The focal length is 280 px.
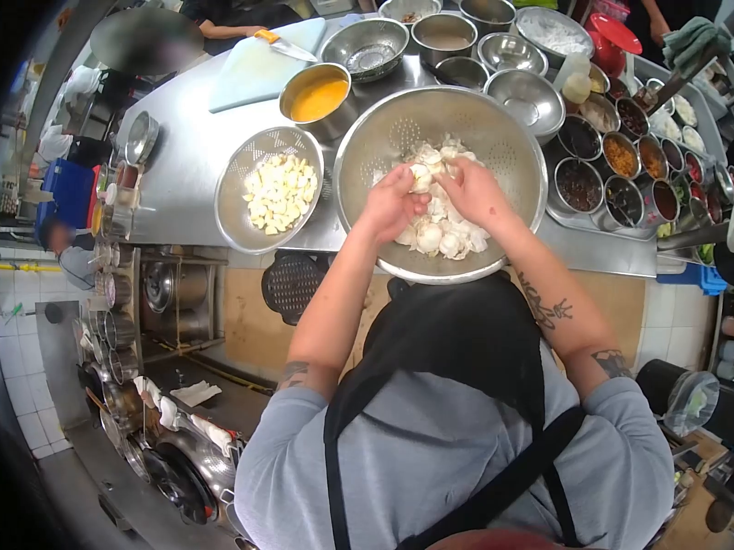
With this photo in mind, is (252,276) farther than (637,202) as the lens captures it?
Yes

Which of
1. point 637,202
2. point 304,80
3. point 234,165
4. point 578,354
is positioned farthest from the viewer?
point 234,165

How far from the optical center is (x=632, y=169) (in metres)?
0.384

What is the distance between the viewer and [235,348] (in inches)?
64.61

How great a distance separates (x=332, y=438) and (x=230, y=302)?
1644 millimetres

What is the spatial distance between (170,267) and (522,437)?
5.143 feet

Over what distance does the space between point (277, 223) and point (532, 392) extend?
606 mm

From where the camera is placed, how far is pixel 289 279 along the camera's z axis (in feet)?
3.524

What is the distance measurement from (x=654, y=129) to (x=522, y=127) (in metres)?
0.746

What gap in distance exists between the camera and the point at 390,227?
1.367ft

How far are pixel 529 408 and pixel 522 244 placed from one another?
23.1 cm

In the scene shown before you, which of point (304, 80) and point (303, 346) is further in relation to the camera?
point (304, 80)

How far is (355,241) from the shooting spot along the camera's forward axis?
41.2cm

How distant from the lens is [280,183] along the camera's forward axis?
63.9cm

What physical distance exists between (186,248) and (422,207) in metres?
1.885

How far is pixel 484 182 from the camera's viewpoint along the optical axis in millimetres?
367

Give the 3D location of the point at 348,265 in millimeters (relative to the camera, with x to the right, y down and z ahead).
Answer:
(-27, -14, 409)

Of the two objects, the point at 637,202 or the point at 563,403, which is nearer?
the point at 563,403

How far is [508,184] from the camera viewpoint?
0.484 m

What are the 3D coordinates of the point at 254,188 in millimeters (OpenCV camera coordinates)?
(-290, -215, 655)

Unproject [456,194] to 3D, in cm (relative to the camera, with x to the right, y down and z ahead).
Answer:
(13.4, -12.3, 39.9)

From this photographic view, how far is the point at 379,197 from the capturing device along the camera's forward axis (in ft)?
1.306

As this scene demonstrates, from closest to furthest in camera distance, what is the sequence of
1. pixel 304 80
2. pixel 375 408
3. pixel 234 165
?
pixel 375 408, pixel 304 80, pixel 234 165
